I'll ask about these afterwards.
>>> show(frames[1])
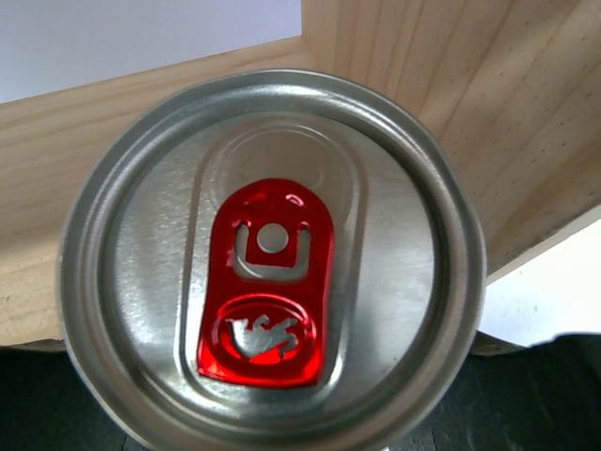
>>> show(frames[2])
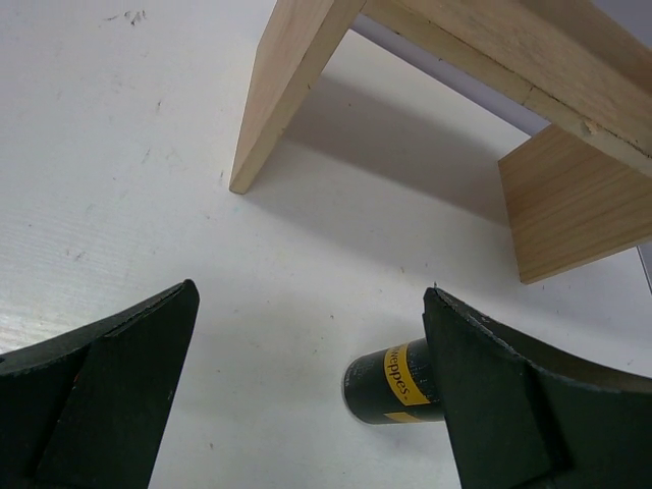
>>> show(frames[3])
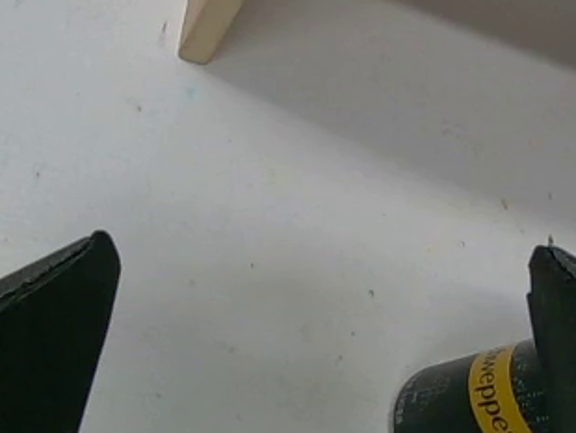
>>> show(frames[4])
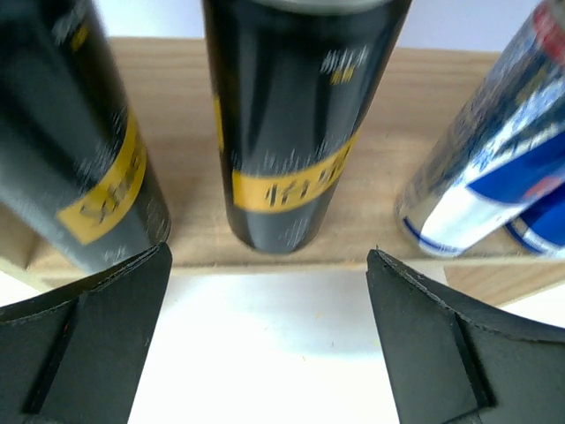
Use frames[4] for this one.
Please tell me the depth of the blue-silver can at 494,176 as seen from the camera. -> 14.1 centimetres
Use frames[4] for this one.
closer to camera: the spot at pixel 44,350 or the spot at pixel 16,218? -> The spot at pixel 44,350
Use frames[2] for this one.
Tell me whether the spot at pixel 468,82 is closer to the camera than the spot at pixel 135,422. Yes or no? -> No
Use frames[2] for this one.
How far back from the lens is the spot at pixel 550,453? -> 6.6 centimetres
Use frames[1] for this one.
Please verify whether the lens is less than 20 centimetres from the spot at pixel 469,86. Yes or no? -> Yes
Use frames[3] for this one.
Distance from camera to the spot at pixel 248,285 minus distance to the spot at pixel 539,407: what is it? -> 8.7 centimetres
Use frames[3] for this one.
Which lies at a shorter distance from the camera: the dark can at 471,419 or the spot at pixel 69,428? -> The spot at pixel 69,428
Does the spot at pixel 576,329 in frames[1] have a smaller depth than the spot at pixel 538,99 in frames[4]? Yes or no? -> No
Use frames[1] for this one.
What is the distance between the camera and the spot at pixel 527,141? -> 8.5 centimetres
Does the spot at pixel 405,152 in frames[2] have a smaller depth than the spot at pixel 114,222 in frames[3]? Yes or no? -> No
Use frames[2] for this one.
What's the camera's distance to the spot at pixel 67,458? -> 7.7 centimetres
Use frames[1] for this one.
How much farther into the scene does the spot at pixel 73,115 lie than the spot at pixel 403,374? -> 18.9 centimetres
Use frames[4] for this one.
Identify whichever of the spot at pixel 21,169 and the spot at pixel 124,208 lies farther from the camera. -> The spot at pixel 124,208
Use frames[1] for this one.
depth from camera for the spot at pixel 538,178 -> 8.6 centimetres
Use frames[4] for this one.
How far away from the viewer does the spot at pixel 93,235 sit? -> 13.8 centimetres
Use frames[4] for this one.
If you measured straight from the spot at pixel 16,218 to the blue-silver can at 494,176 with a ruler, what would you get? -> 22.7 centimetres
